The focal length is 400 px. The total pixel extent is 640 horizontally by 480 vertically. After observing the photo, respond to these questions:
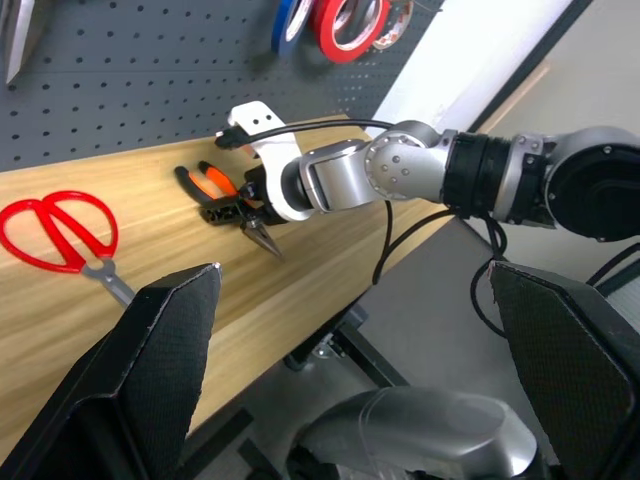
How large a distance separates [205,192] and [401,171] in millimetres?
239

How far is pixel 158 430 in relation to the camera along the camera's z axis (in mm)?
69

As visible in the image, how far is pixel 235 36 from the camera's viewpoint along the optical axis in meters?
0.424

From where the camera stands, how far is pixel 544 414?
0.260 feet

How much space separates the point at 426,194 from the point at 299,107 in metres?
0.378

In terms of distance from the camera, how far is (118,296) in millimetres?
332

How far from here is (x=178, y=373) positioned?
7.6 centimetres

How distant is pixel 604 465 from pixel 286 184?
33.3 centimetres

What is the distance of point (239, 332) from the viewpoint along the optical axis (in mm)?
364

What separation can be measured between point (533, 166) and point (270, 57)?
35.0 centimetres

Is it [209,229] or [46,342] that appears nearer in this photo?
[46,342]

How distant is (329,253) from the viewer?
0.492 meters

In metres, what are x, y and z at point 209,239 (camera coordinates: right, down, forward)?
(-0.114, -0.004, 0.418)

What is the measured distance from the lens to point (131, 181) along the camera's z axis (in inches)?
16.46

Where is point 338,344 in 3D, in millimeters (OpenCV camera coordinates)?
(54, 258, 1004)

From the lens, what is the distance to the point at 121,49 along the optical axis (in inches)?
13.64

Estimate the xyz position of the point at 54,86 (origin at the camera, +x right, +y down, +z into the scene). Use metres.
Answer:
(-0.222, -0.133, 0.330)

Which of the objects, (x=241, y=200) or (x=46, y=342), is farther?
(x=241, y=200)

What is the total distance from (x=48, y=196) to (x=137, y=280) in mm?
114

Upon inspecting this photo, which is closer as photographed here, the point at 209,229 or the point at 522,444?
the point at 522,444

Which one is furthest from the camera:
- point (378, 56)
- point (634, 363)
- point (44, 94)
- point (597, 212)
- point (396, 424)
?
point (378, 56)

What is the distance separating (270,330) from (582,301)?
1.086 feet

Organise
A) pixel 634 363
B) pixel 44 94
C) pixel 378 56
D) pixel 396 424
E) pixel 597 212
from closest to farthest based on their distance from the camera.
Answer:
1. pixel 634 363
2. pixel 597 212
3. pixel 44 94
4. pixel 396 424
5. pixel 378 56
